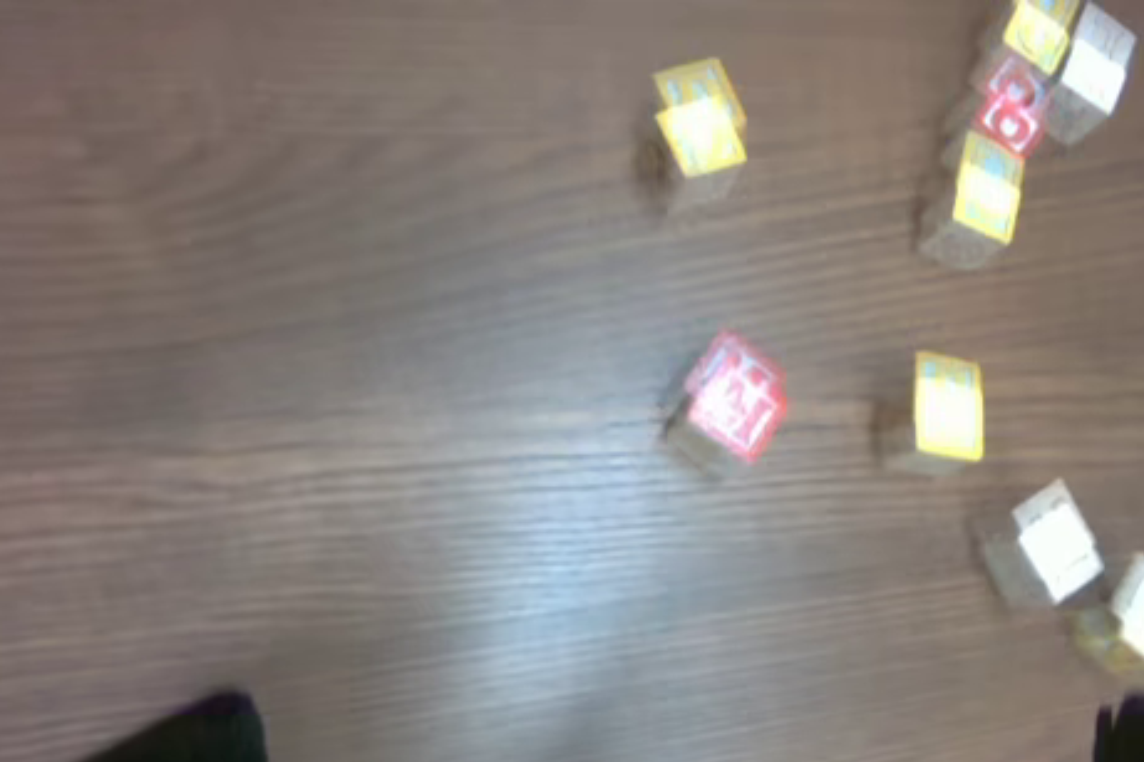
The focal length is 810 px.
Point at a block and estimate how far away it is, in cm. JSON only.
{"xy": [929, 435], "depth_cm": 31.4}
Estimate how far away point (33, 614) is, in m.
0.252
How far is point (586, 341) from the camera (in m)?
0.319
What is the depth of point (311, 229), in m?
0.301
